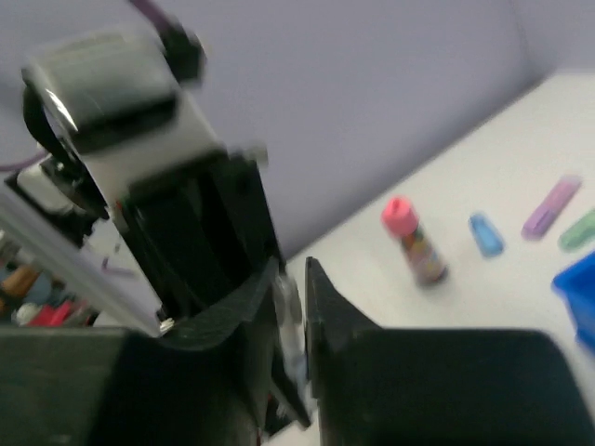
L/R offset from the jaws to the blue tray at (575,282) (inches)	9.5 right
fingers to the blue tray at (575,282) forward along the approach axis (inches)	3.2
